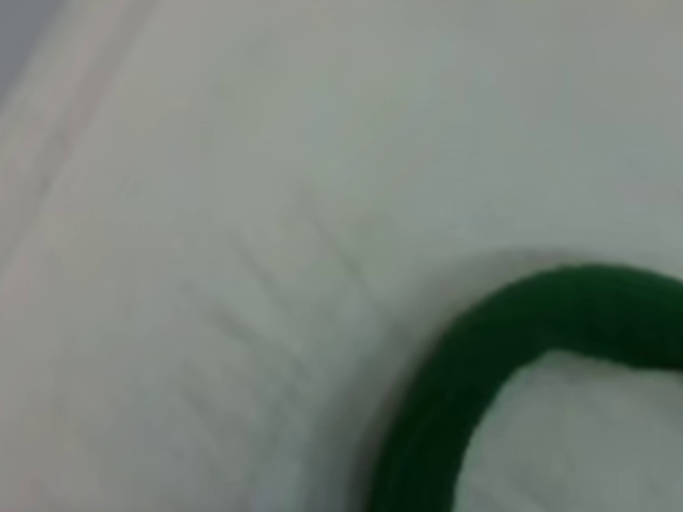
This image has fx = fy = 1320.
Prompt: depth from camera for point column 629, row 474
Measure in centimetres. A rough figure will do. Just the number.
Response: 22

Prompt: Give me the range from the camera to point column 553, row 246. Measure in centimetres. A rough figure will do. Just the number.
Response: 23

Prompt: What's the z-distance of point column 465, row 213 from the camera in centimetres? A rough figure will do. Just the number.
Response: 22

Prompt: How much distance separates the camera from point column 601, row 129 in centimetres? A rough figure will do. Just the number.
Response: 24

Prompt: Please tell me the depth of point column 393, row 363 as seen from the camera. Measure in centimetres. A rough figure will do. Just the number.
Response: 21

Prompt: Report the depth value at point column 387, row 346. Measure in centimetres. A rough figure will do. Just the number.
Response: 21

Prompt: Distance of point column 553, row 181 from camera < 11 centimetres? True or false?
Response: false

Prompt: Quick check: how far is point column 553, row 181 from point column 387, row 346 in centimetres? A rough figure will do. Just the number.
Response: 4

